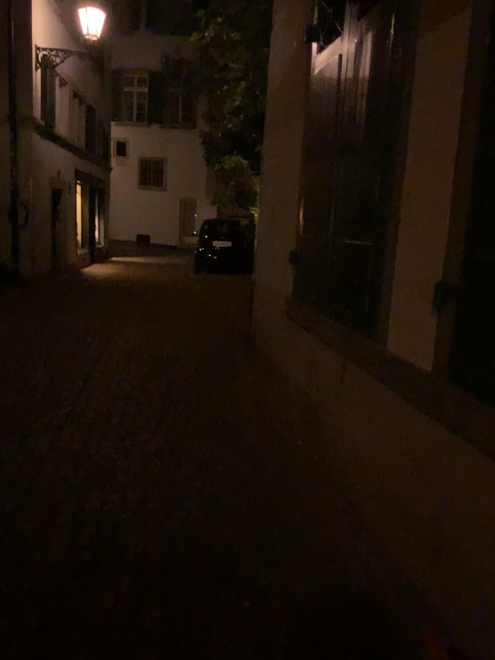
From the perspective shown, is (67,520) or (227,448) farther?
(227,448)

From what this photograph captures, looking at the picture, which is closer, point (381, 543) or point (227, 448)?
point (381, 543)

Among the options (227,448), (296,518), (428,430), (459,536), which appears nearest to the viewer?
(459,536)

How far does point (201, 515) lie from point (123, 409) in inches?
65.8

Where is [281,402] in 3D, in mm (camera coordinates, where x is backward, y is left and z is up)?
(-4441, -279, -643)

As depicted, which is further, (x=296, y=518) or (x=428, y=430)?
(x=296, y=518)

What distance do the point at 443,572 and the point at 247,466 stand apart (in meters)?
1.48

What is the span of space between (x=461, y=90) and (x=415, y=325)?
919 mm

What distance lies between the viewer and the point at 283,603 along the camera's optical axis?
2129 millimetres

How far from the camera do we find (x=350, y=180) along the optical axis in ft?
9.51

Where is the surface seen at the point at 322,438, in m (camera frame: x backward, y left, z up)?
(-3.47, -0.48, -0.73)

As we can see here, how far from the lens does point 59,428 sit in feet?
12.4

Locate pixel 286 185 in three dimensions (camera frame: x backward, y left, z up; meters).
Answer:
(-4.16, -0.30, 1.04)

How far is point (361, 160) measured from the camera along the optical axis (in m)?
2.77

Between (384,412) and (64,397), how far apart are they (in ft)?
9.22

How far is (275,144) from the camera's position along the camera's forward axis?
4203mm

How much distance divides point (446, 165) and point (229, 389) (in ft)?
10.3

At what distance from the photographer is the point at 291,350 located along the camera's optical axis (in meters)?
4.09

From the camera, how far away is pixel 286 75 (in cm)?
411

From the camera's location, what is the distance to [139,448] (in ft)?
11.5

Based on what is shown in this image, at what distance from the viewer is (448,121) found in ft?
6.82

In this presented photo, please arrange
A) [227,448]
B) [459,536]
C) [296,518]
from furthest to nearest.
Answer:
[227,448]
[296,518]
[459,536]

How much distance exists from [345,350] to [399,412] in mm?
659
